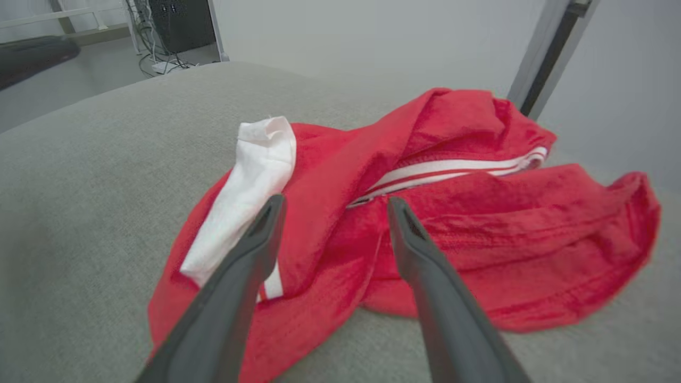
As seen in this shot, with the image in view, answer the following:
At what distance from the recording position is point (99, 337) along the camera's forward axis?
0.451 ft

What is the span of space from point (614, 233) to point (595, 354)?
0.066 meters

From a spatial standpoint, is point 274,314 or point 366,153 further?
point 366,153

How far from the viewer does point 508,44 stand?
0.495 meters

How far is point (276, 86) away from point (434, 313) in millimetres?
410

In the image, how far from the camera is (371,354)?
0.128 meters

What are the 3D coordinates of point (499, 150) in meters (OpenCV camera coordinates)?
(0.117, -0.028, 0.188)

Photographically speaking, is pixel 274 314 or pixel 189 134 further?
pixel 189 134

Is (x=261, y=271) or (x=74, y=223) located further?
(x=74, y=223)

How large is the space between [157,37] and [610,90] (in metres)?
2.360

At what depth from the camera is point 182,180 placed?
8.92 inches

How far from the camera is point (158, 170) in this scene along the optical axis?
0.776ft

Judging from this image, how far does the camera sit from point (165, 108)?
0.338 m

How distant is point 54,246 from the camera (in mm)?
180

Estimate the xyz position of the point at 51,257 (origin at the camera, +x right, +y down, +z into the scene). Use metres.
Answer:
(-0.201, 0.048, 0.173)

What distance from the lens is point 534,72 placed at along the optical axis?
1.641 ft

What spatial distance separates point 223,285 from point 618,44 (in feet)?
2.136
